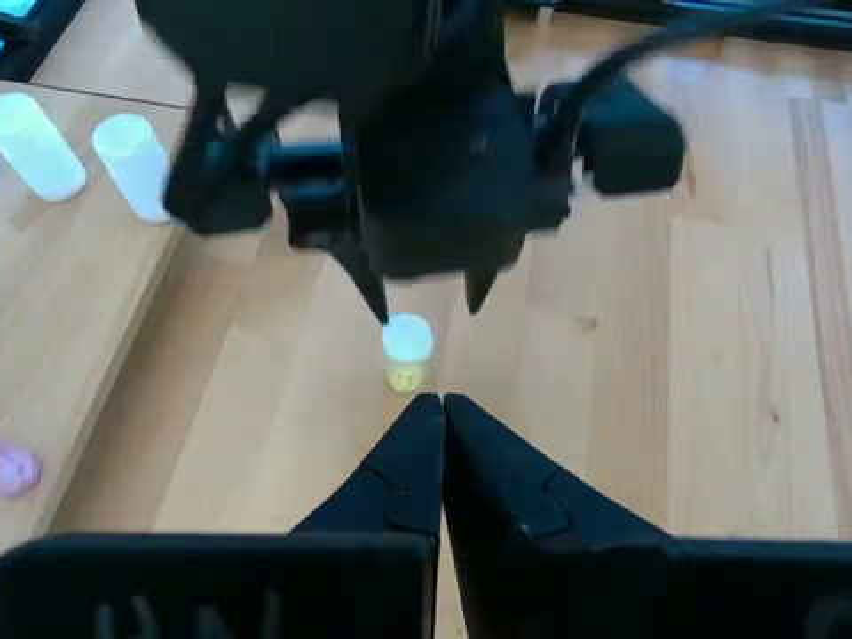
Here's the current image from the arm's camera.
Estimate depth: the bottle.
0.30 m

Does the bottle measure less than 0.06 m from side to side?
yes

